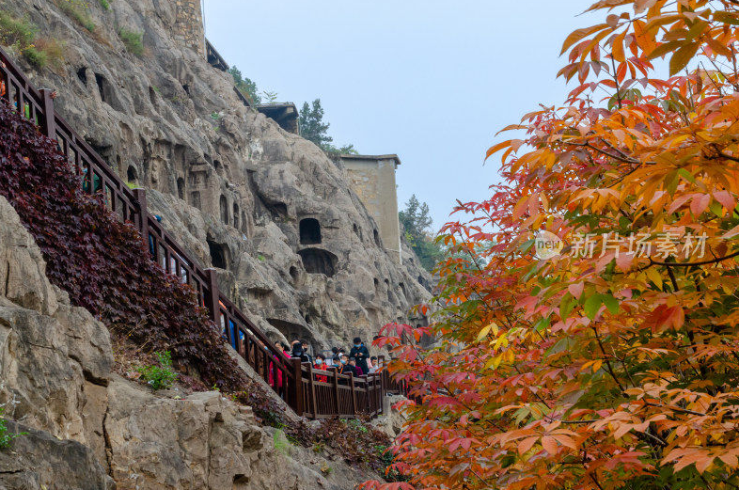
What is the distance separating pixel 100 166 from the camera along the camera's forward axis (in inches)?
373

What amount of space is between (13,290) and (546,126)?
14.7ft

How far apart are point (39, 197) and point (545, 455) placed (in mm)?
6599

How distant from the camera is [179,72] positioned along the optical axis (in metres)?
36.1

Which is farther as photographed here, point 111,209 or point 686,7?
point 111,209

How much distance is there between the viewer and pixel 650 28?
2.22m

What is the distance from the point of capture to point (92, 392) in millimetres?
5838

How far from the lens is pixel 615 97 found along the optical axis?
4.27 metres

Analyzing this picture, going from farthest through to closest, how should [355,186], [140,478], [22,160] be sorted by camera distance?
[355,186] → [22,160] → [140,478]

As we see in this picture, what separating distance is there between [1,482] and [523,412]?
9.02 ft

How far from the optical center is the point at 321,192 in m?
39.9

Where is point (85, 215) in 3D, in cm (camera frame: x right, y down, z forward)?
(-342, -35, 824)

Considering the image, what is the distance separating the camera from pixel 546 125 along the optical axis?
16.6 ft

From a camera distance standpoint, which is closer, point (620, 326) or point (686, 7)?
point (686, 7)

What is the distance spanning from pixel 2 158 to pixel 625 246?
22.3 feet

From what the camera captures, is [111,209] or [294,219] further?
[294,219]

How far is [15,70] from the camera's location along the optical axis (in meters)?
8.53

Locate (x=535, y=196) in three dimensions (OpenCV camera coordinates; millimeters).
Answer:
(703, -207, 2908)

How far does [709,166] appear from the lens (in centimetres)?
234

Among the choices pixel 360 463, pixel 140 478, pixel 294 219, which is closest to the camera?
pixel 140 478

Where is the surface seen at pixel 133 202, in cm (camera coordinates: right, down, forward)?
(-332, -59, 962)

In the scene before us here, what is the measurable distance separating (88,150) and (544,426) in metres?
8.12

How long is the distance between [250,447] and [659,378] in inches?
211
